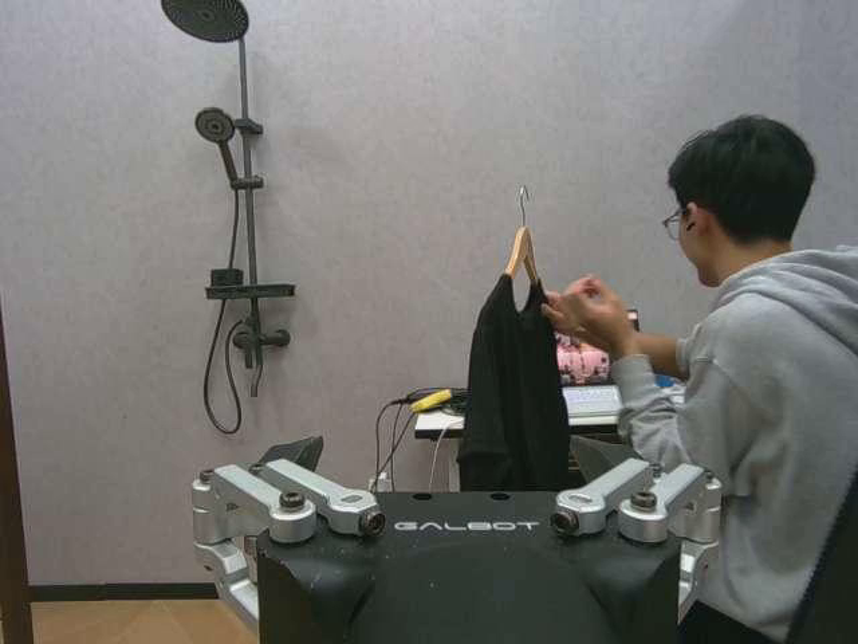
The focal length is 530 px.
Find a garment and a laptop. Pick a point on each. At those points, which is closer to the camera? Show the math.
Garment: at (767, 419), depth ≈ 67.0 cm
Laptop: at (591, 395), depth ≈ 148.5 cm
Compare the depths: 67.0 < 148.5
Closer: garment
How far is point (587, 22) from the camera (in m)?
1.733
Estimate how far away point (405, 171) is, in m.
1.796
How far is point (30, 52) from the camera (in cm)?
186.0
